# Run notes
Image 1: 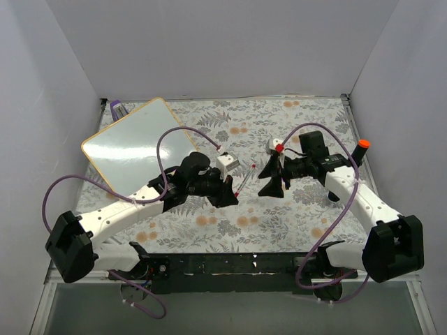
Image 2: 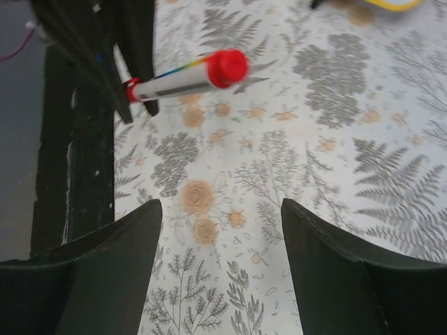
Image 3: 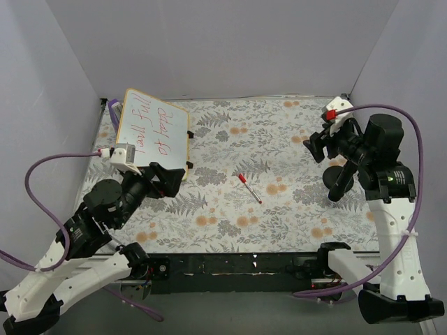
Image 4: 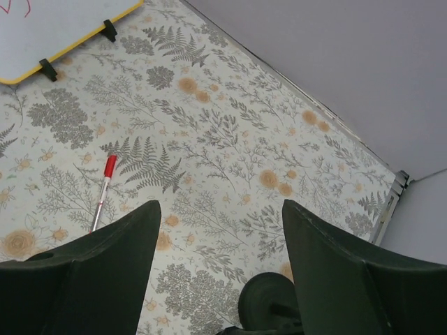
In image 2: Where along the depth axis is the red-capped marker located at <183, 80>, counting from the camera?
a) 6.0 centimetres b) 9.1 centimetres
b) 9.1 centimetres
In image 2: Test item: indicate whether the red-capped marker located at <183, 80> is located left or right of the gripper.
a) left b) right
a) left
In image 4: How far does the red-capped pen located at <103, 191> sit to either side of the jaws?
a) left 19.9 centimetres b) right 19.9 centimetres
a) left 19.9 centimetres
